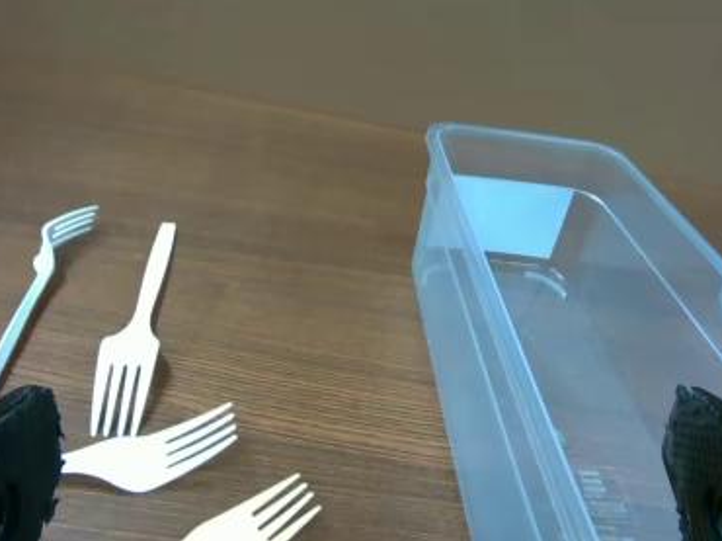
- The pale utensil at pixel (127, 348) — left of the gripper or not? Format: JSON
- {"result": true}
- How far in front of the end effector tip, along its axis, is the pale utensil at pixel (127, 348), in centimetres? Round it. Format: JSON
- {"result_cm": 18}
